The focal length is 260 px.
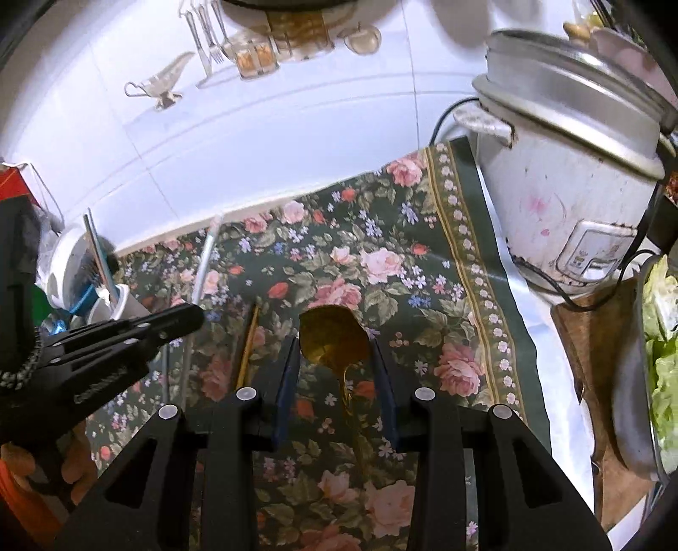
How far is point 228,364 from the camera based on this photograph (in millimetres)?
280

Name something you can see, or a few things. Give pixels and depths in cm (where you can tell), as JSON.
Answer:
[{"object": "gold spoon", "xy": [333, 337], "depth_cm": 12.0}, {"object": "cloth", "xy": [424, 263], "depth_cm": 31.4}, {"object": "white rice cooker", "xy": [568, 199]}, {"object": "white tiled wall", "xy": [254, 140], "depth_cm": 33.2}]

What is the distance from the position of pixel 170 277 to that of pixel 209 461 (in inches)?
17.37

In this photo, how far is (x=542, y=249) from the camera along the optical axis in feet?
0.655

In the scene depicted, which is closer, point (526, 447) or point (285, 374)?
point (526, 447)

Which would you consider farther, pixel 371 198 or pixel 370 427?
pixel 371 198

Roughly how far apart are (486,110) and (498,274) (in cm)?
18.9

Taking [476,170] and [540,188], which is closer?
[540,188]

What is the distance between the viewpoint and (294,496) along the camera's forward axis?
176 mm

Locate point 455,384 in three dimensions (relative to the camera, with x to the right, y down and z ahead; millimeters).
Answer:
(119, 99, 216)

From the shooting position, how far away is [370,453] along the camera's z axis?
19.1 centimetres

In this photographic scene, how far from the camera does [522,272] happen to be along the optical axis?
241 millimetres

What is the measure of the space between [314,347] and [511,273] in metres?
0.264

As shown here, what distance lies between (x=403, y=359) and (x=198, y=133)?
40.5 centimetres

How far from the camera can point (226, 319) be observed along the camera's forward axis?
32.2cm

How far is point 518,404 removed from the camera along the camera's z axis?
0.184m

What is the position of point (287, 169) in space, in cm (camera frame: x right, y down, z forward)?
(-6.7, -17.1, 37.5)

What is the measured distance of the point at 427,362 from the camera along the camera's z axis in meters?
0.236
